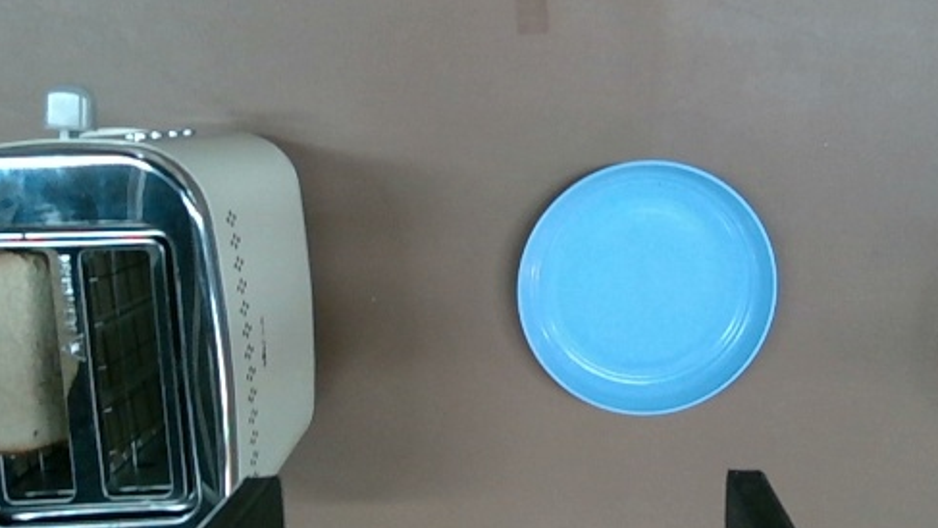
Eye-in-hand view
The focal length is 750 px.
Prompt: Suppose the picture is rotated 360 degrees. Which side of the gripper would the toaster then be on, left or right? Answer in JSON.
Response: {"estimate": "left"}

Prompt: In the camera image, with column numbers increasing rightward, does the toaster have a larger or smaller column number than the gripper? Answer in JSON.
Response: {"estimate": "smaller"}

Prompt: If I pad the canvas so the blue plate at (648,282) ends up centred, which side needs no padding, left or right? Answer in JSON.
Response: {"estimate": "left"}

